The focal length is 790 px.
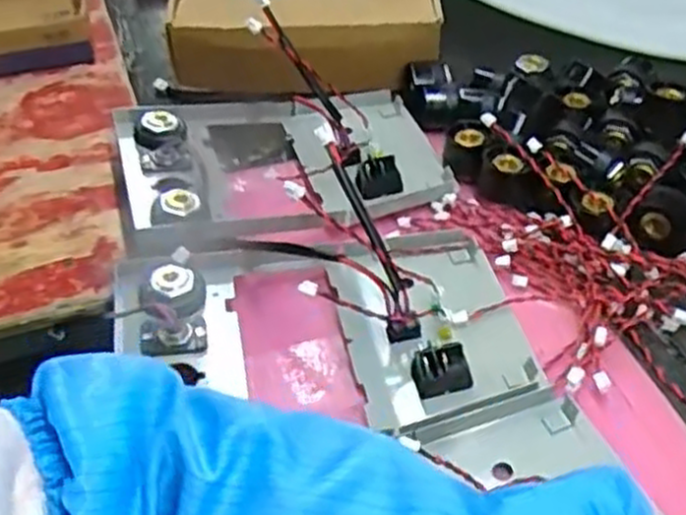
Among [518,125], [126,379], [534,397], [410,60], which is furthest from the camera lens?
[410,60]

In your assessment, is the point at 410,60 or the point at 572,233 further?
the point at 410,60

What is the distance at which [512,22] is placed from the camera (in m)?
0.71

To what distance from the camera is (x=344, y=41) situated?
2.218 ft

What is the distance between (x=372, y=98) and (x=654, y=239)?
0.868 ft

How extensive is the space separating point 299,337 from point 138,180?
6.90 inches

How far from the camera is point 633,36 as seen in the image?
0.79m

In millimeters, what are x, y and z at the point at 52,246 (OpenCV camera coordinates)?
(-193, -8, 544)

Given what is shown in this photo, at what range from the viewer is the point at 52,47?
70.1cm

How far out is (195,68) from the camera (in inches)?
27.96

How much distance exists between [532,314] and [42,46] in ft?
1.59

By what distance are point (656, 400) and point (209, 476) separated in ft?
0.95

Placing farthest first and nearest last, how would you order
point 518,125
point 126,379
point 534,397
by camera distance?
1. point 518,125
2. point 534,397
3. point 126,379

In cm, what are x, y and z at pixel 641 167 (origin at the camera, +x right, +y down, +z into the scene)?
(22.4, -6.7, 57.7)

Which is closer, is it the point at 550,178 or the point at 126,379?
the point at 126,379

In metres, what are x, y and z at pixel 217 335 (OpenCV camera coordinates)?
(-0.073, 0.045, 0.474)

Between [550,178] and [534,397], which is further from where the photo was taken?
[550,178]

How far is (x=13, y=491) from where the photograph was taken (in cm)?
25.2

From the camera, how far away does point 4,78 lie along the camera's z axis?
697 millimetres

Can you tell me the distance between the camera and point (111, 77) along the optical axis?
70.4 centimetres

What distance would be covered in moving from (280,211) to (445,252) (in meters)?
0.12

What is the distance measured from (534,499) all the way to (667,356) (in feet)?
0.85

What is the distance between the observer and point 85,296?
51.1 cm
